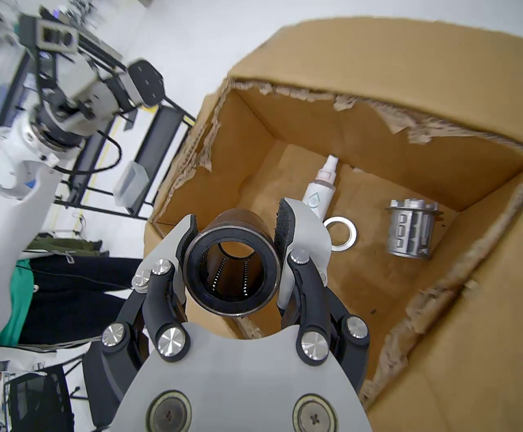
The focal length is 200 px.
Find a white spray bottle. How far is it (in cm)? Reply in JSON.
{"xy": [323, 187], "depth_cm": 27.5}
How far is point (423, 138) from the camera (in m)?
0.136
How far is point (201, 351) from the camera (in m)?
0.057
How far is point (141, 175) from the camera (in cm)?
116.6
